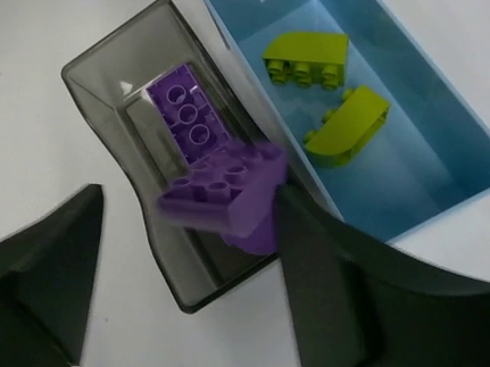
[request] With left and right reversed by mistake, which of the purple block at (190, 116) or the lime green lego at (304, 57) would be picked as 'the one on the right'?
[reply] the purple block
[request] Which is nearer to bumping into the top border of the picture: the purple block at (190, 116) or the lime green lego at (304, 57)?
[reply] the lime green lego
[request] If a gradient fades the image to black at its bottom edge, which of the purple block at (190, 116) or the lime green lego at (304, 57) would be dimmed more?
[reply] the purple block
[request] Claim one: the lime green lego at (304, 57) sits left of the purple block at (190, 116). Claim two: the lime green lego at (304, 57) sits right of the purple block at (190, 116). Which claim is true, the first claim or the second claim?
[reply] the second claim
